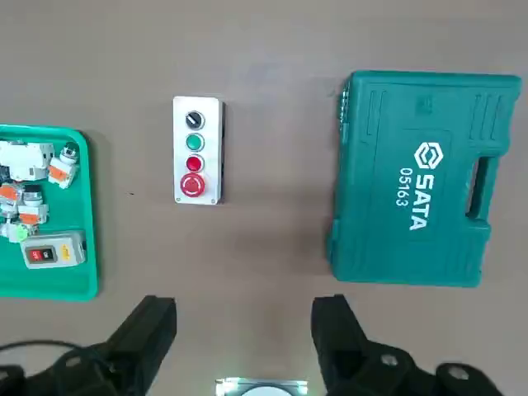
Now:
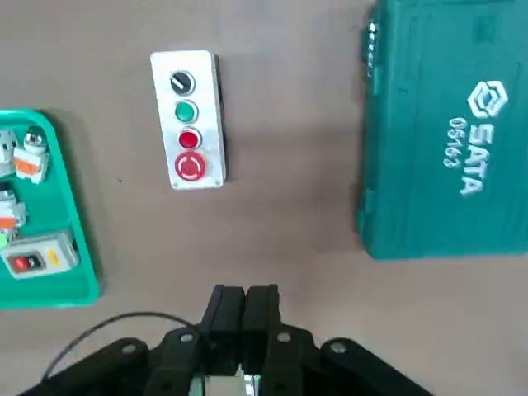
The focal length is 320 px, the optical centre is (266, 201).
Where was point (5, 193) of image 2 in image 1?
[35, 194]
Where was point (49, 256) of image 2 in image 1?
[62, 252]
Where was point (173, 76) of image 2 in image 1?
[189, 114]
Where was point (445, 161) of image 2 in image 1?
[398, 201]
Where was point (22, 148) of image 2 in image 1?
[58, 158]
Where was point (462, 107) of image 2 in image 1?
[410, 160]
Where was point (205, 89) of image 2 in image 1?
[211, 127]
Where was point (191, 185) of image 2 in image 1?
[191, 200]
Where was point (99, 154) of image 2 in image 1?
[118, 170]
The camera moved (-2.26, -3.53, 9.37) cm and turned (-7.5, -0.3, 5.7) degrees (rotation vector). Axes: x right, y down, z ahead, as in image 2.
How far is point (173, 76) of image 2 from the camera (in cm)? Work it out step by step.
Match in image 1: (189, 114)
Lens distortion: small
Corrected for the turn = (189, 114) rotated by (7.5, 0.3, -5.7) degrees = (177, 76)
Disparity in x = 177 - 173 = 4 px, too small to triangulate
Depth ≈ 36.5 cm
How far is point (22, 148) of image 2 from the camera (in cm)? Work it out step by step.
Match in image 1: (58, 158)
Lens distortion: small
Corrected for the turn = (58, 158) rotated by (7.5, 0.3, -5.7) degrees = (50, 136)
Disparity in x = 50 - 22 = 28 px
Pixels from centre = 50 - 266 = -216 px
Depth = (focal length × move right - pixels from centre × move ahead) / disparity = (320 × (-2.26) - (-216) × 9.37) / 28 = (-723.2 - (-2023.92)) / 28 = 1300.72 / 28 = 46.5 cm
